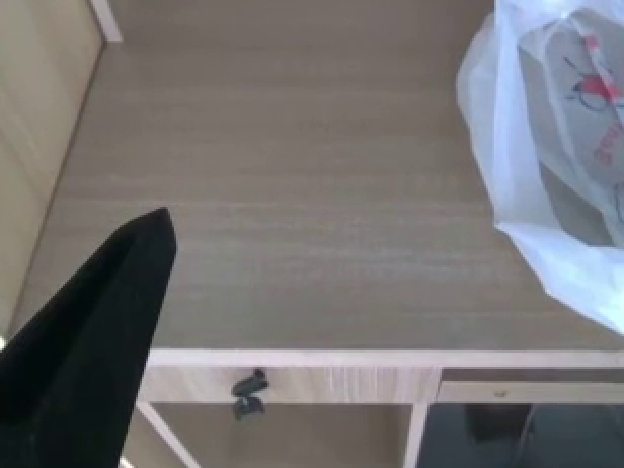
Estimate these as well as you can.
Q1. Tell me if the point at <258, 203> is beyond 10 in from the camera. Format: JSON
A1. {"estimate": true}

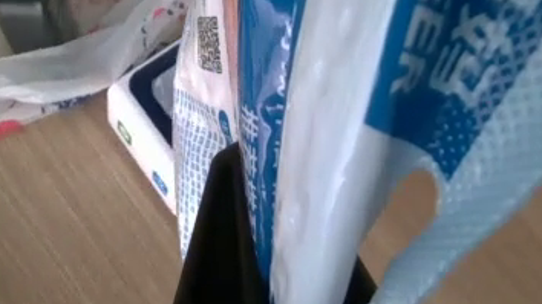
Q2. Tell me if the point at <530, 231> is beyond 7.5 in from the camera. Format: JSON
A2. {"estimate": true}

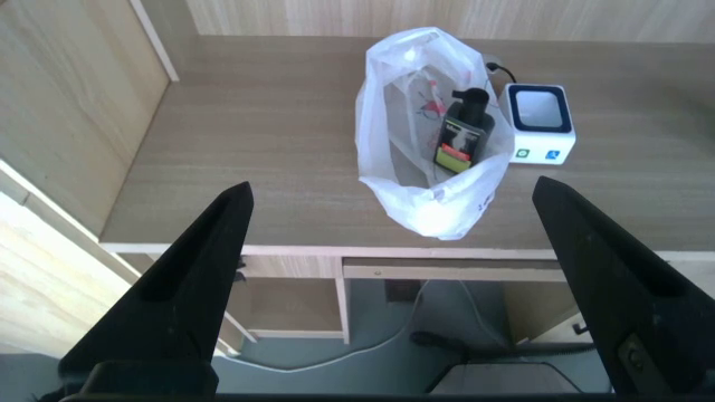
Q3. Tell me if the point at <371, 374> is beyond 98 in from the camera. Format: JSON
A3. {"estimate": false}

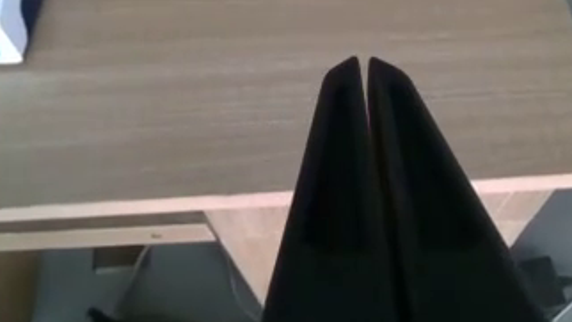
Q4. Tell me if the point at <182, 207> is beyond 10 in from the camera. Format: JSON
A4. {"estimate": true}

